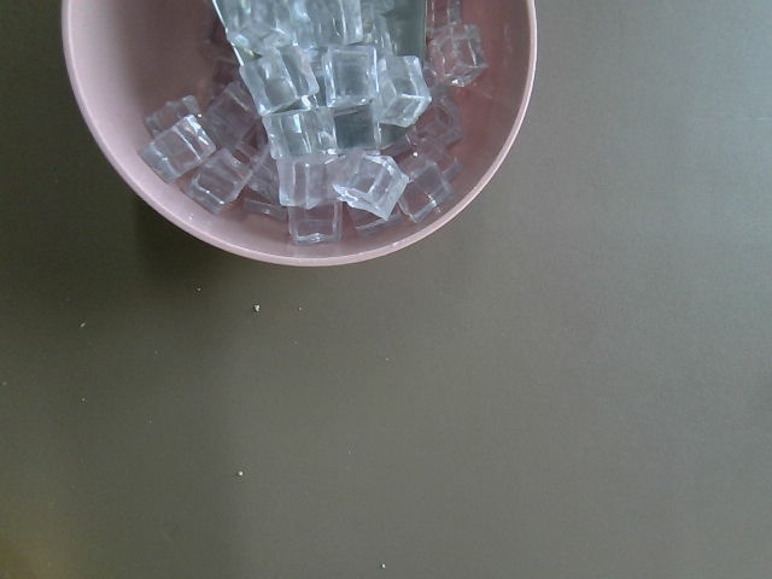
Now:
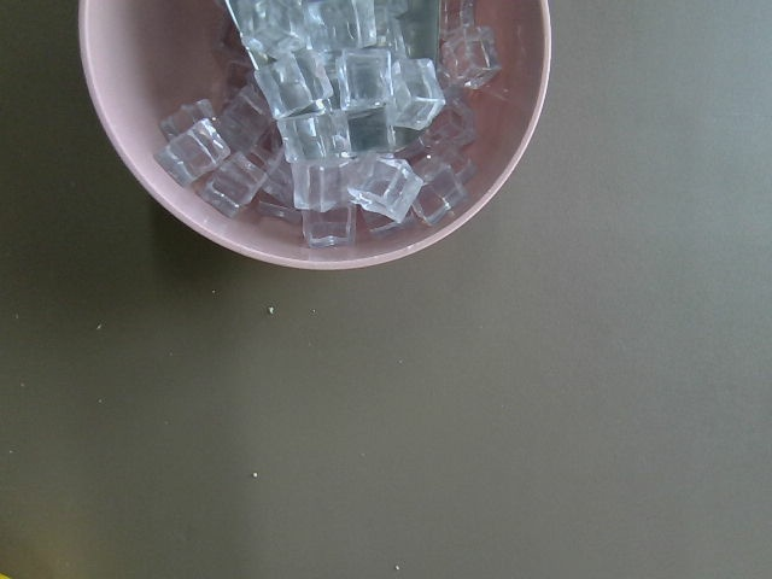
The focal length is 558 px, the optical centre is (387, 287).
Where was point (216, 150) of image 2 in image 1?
[201, 146]
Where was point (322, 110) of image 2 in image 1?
[308, 106]
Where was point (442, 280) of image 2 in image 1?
[429, 278]
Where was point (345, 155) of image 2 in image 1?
[331, 151]
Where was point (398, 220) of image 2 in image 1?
[384, 217]
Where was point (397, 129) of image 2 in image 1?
[383, 126]
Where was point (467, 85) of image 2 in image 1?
[454, 83]
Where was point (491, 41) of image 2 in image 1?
[478, 40]
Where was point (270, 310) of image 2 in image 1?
[256, 308]
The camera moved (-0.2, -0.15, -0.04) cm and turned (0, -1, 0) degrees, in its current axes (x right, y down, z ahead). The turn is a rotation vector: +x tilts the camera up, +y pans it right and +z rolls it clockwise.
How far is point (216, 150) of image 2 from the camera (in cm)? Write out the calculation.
In image 1: (201, 146)
Lens distortion: small
Corrected for the turn = (201, 146) rotated by (0, 1, 0) degrees = (212, 147)
Disparity in x = 212 - 216 = -4 px, too small to triangulate
Depth by eye ≈ 26.8 cm
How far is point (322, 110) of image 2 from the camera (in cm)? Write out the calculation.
In image 1: (308, 106)
Lens distortion: small
Corrected for the turn = (308, 106) rotated by (0, 1, 0) degrees = (318, 106)
Disparity in x = 318 - 322 = -4 px, too small to triangulate
Depth by eye ≈ 25.0 cm
